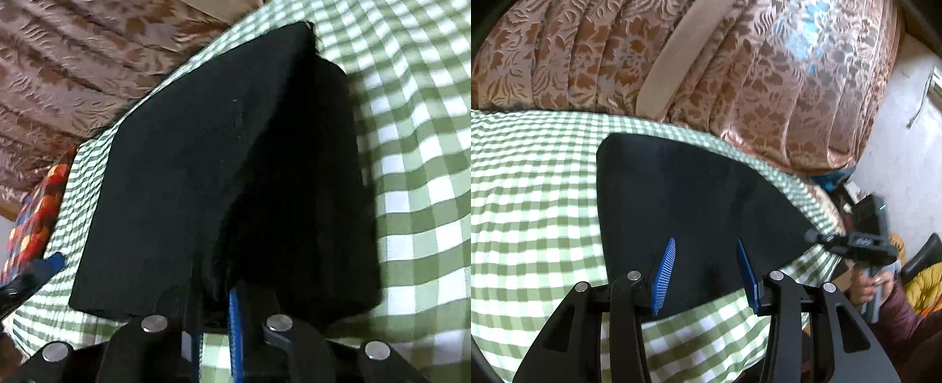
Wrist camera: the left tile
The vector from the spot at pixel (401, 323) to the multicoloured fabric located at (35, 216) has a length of 83.3 centimeters.
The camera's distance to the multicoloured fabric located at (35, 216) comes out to 70.7 centimeters.
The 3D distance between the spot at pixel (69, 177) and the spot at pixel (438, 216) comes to 84.1 centimeters.
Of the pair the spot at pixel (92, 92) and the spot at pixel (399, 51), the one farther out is the spot at pixel (92, 92).
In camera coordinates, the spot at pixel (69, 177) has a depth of 77.4 centimeters.
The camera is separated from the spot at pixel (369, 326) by 14.1 centimeters.
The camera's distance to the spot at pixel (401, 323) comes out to 12.9 centimeters.
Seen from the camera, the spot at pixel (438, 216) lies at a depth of 14.6 centimeters.
